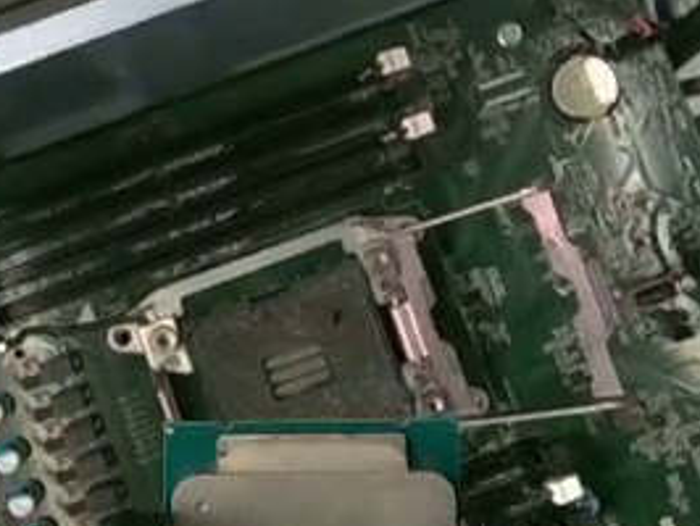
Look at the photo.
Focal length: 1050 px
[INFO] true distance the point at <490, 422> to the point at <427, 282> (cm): 4.9
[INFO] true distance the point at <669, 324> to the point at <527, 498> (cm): 6.8
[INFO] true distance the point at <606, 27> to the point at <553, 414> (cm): 12.1
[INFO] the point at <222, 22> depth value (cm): 24.9
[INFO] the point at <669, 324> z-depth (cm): 33.3
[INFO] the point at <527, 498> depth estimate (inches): 12.9
